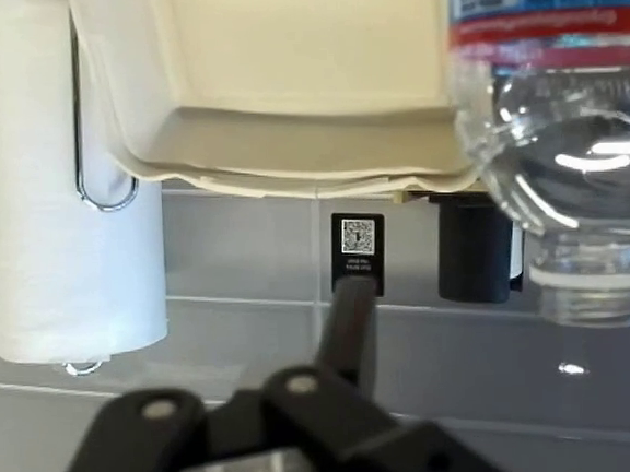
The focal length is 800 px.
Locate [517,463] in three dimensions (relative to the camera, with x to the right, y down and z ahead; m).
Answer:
(0.180, 0.203, 0.698)

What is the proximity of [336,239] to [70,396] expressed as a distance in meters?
0.329

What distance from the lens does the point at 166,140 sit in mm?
500

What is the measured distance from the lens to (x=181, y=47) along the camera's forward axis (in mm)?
490

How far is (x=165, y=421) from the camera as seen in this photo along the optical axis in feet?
0.360

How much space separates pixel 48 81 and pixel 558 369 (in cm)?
46.7

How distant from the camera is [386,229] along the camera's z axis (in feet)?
2.344

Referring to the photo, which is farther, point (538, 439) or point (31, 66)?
point (538, 439)

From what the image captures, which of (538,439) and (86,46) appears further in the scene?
(538,439)

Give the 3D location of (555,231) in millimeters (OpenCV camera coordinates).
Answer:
(50, -1, 163)

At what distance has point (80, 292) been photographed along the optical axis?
25.01 inches

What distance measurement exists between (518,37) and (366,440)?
0.085 m

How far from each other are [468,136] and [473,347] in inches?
21.84

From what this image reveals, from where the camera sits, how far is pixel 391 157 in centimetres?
43.5

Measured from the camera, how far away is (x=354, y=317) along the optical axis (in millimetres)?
140

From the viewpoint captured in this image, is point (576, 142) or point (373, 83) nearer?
point (576, 142)

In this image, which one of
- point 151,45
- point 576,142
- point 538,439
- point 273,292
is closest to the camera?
point 576,142

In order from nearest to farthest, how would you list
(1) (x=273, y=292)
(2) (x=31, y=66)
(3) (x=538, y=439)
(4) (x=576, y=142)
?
(4) (x=576, y=142), (2) (x=31, y=66), (3) (x=538, y=439), (1) (x=273, y=292)

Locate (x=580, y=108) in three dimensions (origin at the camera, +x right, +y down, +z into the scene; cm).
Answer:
(4.9, -2.4, 14.4)

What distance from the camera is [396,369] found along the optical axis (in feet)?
2.389

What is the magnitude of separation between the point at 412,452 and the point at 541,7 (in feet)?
0.287

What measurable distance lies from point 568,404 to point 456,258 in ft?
0.621

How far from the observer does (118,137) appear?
493 mm
